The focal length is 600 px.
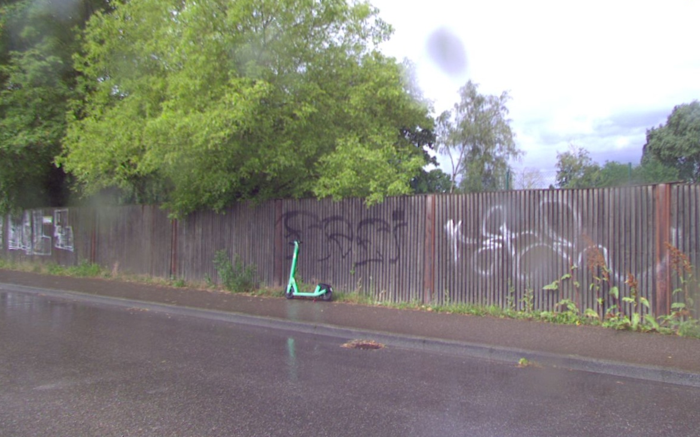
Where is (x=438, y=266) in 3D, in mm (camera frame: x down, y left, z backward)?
(843, -1605, -10697)

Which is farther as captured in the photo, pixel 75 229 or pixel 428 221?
pixel 75 229

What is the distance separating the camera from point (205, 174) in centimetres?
1214

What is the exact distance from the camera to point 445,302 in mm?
10613

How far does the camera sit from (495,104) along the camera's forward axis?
7664 cm

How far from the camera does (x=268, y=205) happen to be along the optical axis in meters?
13.7

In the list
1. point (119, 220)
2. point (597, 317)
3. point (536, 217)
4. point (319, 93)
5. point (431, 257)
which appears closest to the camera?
point (597, 317)

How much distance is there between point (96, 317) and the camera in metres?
18.2

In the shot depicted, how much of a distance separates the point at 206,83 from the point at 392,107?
5024mm

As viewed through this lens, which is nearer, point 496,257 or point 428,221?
point 496,257

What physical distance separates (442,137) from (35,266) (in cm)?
6035

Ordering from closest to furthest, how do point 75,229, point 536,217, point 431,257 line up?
point 536,217 < point 431,257 < point 75,229

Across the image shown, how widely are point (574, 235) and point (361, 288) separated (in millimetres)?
4326

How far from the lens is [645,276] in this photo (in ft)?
27.5

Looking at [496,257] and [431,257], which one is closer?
[496,257]

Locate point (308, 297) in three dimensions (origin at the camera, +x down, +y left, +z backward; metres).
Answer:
(1.49, 0.79, -11.71)

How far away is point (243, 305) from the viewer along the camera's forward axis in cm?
1369

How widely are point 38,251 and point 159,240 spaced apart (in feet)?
22.5

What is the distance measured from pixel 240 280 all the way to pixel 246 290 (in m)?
0.42

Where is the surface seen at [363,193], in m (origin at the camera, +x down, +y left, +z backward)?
(-0.51, -0.29, -12.43)

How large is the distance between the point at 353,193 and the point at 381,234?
1.48 metres

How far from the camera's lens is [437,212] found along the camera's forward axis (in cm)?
1074

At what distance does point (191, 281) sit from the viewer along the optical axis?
15.4m
